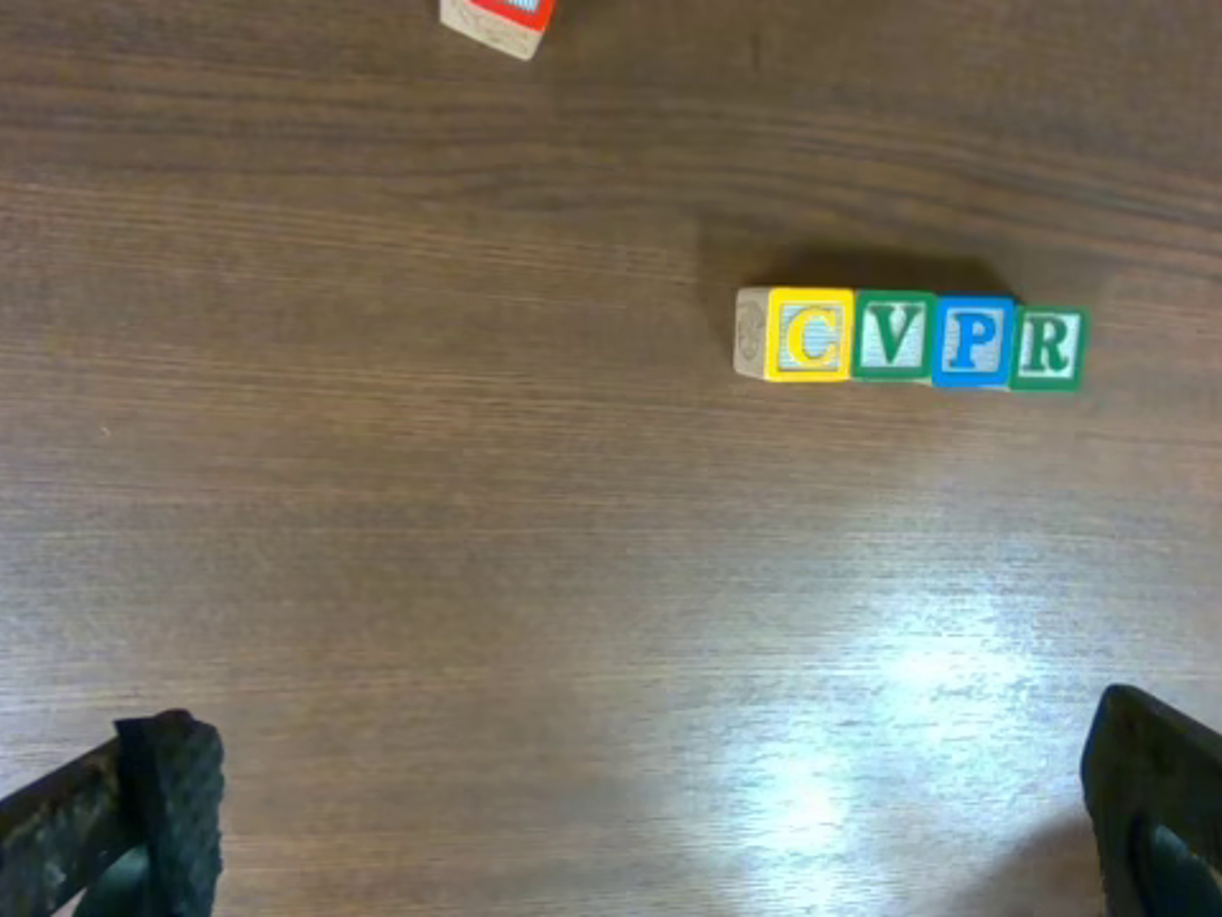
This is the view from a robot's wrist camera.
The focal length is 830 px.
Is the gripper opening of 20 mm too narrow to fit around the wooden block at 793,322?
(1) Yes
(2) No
(1) Yes
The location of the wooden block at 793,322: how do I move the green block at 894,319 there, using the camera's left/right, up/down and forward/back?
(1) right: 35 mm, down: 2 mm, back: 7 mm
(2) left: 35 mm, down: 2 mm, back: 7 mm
(2) left: 35 mm, down: 2 mm, back: 7 mm
